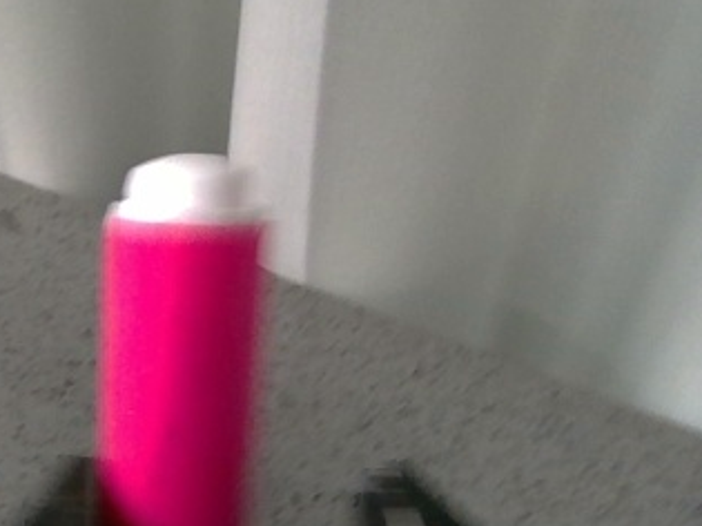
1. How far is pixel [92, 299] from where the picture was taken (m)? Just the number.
0.373
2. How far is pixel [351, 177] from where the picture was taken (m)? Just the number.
0.366
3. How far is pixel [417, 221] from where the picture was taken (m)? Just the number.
0.390
